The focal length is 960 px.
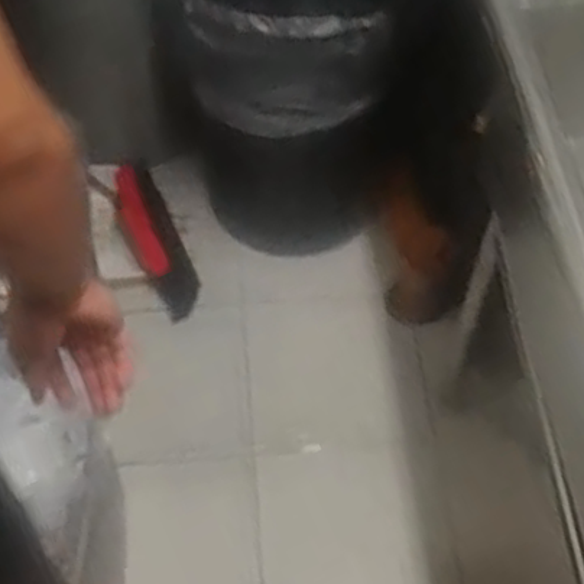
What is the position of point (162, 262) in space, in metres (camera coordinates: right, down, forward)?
(-0.245, -0.056, 1.823)

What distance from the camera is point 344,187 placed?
2035mm

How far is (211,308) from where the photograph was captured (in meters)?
1.817

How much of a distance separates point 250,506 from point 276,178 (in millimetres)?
721

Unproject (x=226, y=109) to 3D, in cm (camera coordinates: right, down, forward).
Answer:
(-9.8, -27.2, 144.3)

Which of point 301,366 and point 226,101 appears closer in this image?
point 226,101

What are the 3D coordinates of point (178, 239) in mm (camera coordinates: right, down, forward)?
(-216, -100, 1828)

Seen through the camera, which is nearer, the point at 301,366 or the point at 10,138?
the point at 10,138

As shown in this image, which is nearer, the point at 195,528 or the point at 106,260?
the point at 195,528

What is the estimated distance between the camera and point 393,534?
160.7 cm

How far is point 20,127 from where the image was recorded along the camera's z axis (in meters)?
0.447

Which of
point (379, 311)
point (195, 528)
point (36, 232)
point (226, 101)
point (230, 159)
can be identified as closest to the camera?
point (36, 232)

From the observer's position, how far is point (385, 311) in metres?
1.784

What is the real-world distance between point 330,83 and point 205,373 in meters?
0.578

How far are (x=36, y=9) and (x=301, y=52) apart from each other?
17.86 inches

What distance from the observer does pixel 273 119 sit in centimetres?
149.2

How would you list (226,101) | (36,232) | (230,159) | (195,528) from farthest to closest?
(230,159)
(195,528)
(226,101)
(36,232)

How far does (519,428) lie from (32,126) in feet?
4.301

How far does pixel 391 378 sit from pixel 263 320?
0.261 meters

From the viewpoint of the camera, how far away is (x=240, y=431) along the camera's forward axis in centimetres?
167.1

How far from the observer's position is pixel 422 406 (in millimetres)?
1721

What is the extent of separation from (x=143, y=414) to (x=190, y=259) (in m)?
0.318

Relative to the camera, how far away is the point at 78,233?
22.02 inches
